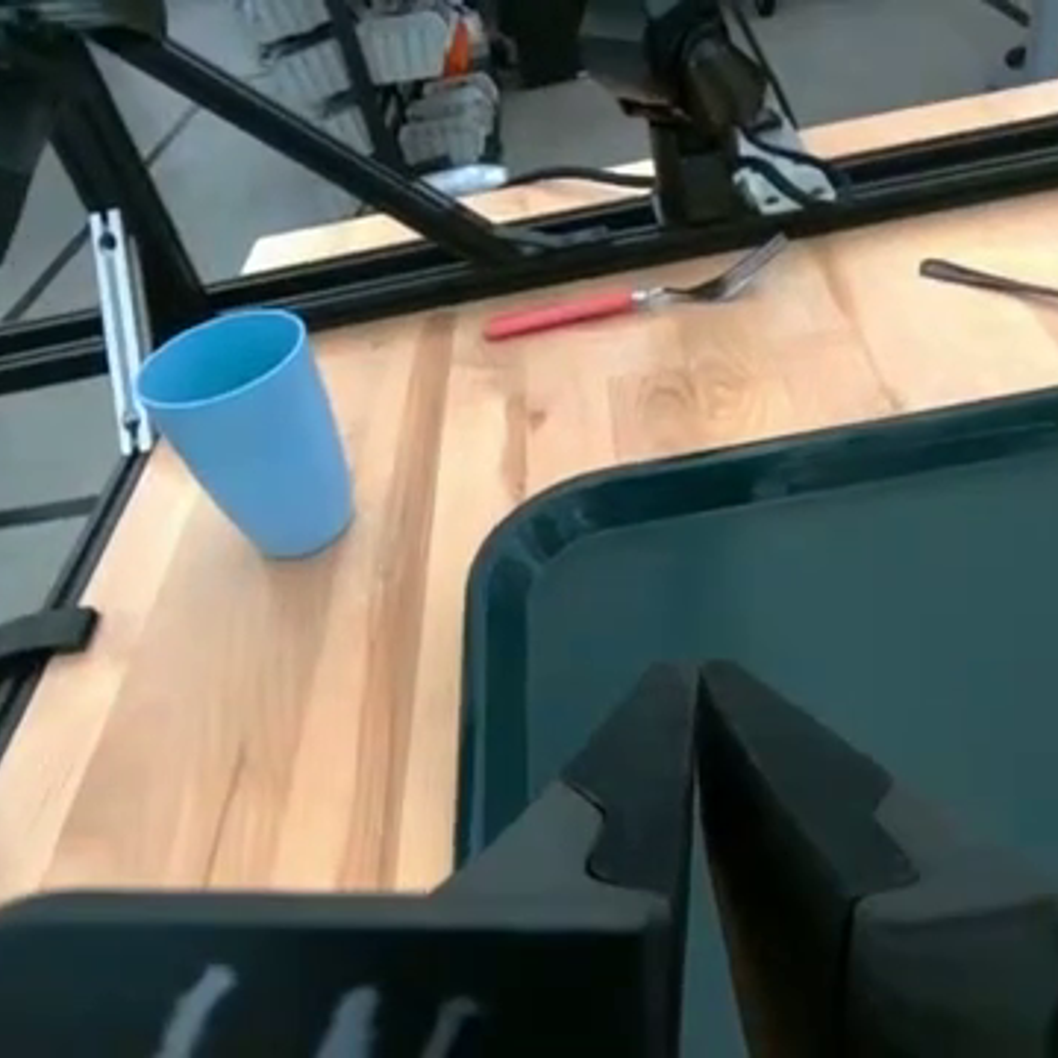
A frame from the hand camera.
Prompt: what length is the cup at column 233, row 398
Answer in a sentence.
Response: I'd put the cup at column 233, row 398 at 11.4 cm.

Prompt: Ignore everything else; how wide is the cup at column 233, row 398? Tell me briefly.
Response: Probably around 6.4 cm.

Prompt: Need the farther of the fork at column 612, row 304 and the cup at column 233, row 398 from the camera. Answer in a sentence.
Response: The fork sits farther back.

